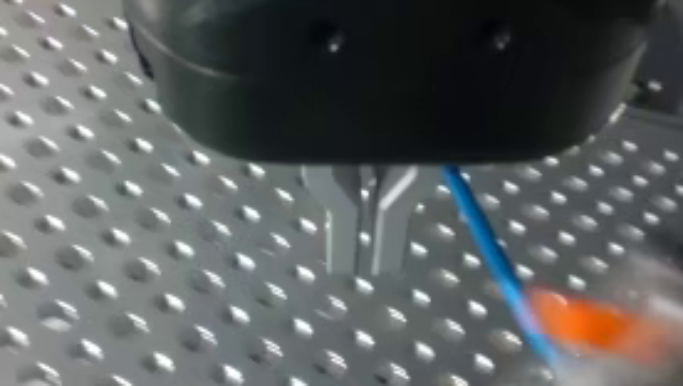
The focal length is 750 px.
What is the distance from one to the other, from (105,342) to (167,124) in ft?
0.291

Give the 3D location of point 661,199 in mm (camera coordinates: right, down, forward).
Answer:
(133, 3, 319)

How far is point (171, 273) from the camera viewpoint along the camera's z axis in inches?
9.12

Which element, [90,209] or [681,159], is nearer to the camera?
[90,209]

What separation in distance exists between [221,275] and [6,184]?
0.244ft

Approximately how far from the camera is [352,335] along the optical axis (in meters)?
0.237

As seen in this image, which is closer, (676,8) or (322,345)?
(322,345)

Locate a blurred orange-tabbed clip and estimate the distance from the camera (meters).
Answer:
(617, 327), 0.268 meters

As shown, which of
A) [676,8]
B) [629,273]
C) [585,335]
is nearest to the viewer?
[585,335]

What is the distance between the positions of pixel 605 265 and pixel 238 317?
5.58 inches

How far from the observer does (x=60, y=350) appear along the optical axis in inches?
8.14

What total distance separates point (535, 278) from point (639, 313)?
4.0 centimetres

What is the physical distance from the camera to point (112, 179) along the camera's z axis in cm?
24.7

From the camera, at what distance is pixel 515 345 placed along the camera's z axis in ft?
0.826

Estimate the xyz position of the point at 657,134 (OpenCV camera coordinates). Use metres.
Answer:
(0.141, -0.026, 0.345)

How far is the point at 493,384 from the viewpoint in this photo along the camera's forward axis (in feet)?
0.782

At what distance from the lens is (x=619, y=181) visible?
0.318 meters

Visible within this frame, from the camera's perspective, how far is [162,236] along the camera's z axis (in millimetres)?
239

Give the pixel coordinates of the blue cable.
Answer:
(488,243)
